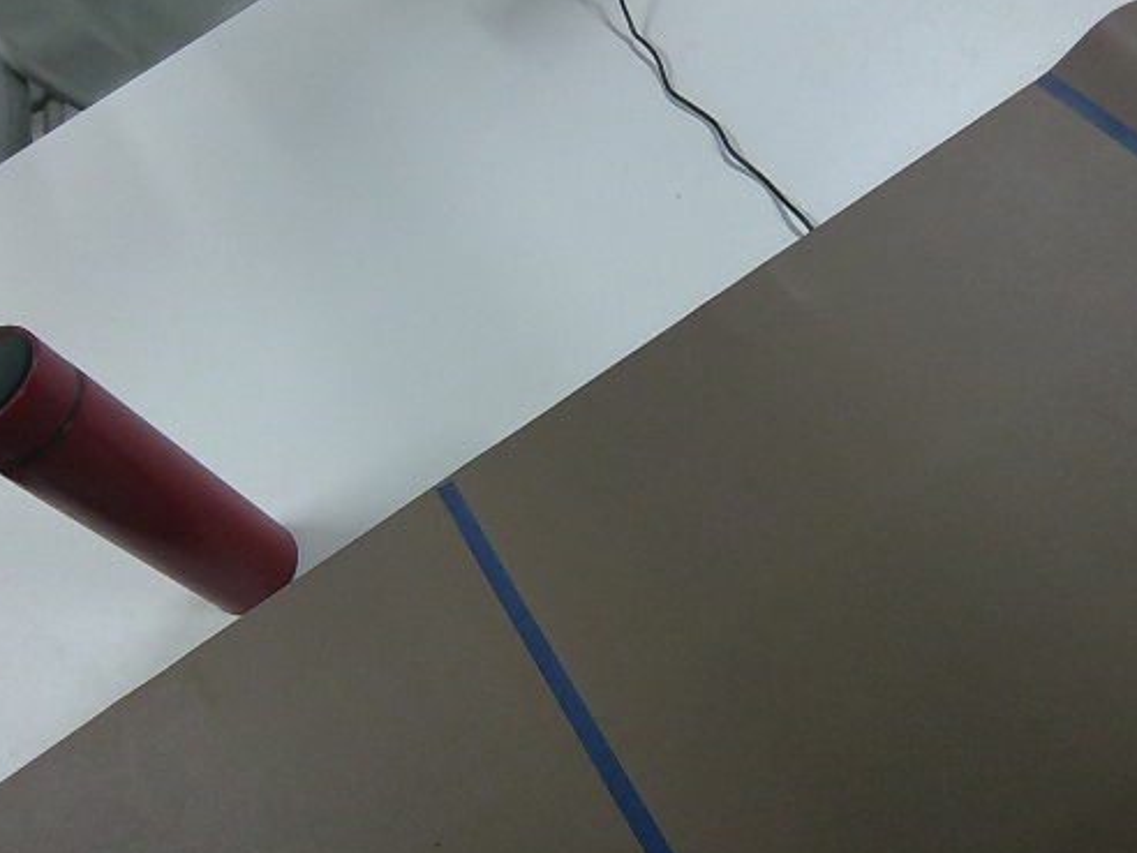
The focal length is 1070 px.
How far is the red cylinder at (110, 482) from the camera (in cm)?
57.4
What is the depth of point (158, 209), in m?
0.908
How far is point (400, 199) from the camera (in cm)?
84.1
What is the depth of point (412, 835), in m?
0.479
